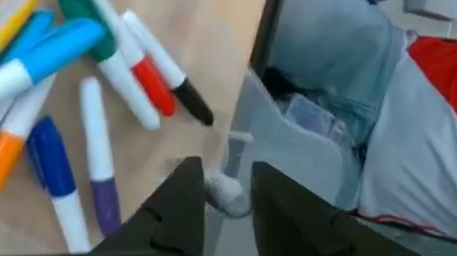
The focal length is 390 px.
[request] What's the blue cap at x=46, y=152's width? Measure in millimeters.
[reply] Around 15 millimeters
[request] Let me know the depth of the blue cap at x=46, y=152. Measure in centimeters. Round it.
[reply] Around 17 centimeters
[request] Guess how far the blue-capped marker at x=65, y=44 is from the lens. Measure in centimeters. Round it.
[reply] Around 16 centimeters
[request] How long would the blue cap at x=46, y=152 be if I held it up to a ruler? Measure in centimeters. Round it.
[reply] Around 4 centimeters
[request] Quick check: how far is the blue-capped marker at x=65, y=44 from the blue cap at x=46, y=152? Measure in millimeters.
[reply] Around 50 millimeters
